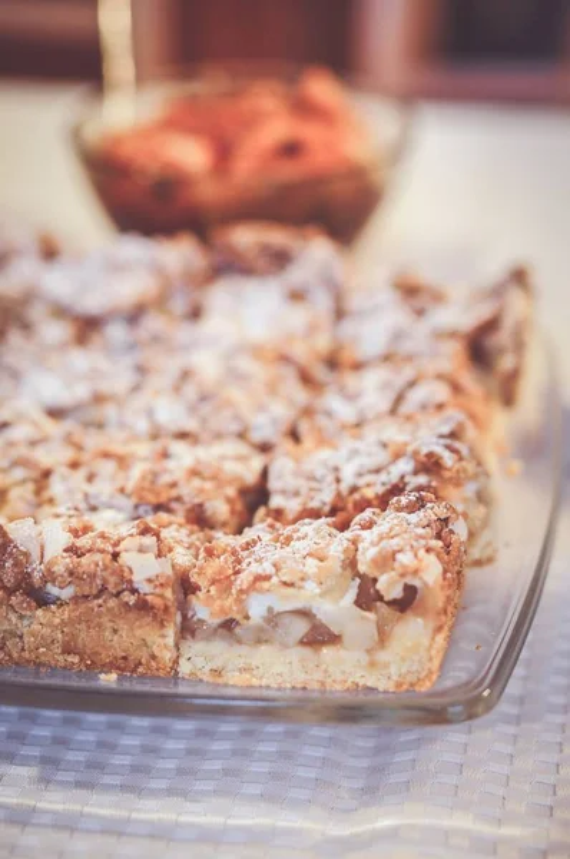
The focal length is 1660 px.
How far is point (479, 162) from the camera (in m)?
1.043
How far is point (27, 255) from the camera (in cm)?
75.1
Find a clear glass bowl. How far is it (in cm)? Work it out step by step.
Position in the image: (248, 193)
Endpoints: (76, 151), (394, 168)
Apparent span = √((394 − 76)² + (168 − 151)²) = 318 px
Physical span ≈ 15.5 cm
Distance from the camera = focal length × physical span / apparent span = 1660 × 15.5 / 318 = 80.9 cm
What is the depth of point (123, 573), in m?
0.510
